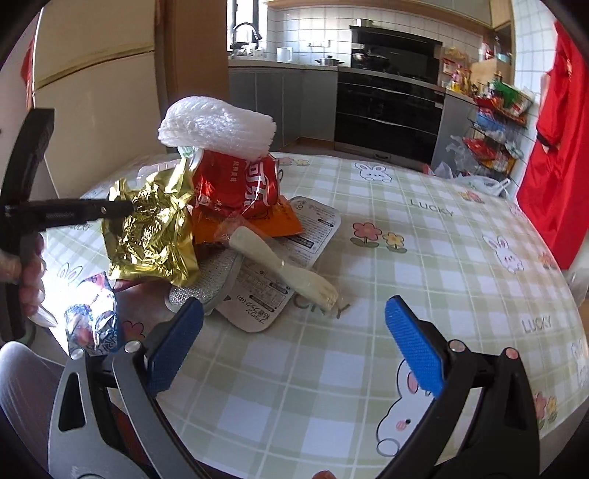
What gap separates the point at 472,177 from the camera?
96.9cm

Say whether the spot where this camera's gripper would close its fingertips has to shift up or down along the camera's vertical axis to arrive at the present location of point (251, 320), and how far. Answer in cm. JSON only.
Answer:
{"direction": "down", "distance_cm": 4.0}

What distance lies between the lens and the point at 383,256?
0.266m

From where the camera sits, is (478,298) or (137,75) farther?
(137,75)

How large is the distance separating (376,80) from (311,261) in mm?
1884

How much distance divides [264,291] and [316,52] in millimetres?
2655

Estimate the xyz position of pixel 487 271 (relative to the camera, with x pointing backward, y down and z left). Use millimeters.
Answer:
(-238, 52, -280)

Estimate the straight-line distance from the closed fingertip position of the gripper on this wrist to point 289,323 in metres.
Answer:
0.082

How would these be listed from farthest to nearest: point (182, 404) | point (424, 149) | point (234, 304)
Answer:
point (424, 149), point (234, 304), point (182, 404)

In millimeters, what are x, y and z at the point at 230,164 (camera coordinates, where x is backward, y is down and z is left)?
(-218, -73, 66)

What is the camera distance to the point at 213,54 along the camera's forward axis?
26.94 inches

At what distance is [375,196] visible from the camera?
381 mm

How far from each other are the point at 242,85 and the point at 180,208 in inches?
48.10

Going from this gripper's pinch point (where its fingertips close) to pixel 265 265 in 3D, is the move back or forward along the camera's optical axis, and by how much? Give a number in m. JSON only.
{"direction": "forward", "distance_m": 0.073}

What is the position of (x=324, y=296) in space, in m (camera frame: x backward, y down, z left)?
(-0.201, 0.055, -0.027)

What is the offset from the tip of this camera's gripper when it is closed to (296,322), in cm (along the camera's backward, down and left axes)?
(-7.0, 4.4, -0.1)

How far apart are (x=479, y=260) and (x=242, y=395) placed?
1.150ft

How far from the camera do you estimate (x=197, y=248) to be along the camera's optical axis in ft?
0.706

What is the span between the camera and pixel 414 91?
4.449ft

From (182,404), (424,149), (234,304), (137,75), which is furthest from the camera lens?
(424,149)

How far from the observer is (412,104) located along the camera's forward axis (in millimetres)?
1435

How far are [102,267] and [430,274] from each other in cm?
44.6

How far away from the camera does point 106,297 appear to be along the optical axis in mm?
169

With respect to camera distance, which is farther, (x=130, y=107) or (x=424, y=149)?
(x=424, y=149)

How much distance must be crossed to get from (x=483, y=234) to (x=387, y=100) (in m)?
1.697

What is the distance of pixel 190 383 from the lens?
14.6 centimetres

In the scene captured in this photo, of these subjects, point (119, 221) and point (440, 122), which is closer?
point (119, 221)
